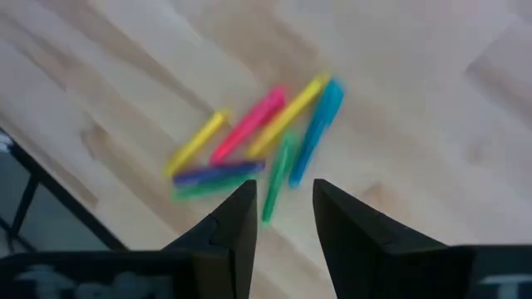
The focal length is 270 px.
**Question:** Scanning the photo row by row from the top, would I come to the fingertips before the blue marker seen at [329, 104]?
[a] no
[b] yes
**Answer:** a

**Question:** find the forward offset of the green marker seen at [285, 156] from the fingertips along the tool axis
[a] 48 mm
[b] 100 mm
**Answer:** b

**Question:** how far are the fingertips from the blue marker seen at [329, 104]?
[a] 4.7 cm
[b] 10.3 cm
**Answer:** b

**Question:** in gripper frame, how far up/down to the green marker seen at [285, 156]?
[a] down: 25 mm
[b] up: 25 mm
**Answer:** a

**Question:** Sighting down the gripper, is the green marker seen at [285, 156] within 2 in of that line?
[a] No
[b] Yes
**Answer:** b

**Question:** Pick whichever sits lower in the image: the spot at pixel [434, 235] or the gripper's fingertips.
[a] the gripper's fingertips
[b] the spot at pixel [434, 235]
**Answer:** b

